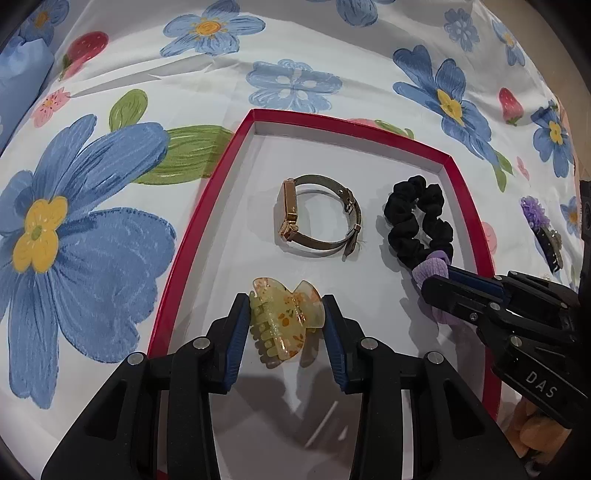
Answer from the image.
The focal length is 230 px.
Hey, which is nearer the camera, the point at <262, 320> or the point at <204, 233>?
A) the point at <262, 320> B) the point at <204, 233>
A)

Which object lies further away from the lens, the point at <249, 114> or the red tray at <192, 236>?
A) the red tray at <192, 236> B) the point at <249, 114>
B)

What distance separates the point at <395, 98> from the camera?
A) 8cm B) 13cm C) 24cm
C)

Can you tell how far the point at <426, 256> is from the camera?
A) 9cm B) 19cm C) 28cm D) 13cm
D)

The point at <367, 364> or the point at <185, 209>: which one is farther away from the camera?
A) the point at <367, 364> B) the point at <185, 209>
B)

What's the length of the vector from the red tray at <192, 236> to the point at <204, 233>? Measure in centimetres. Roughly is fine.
2cm.

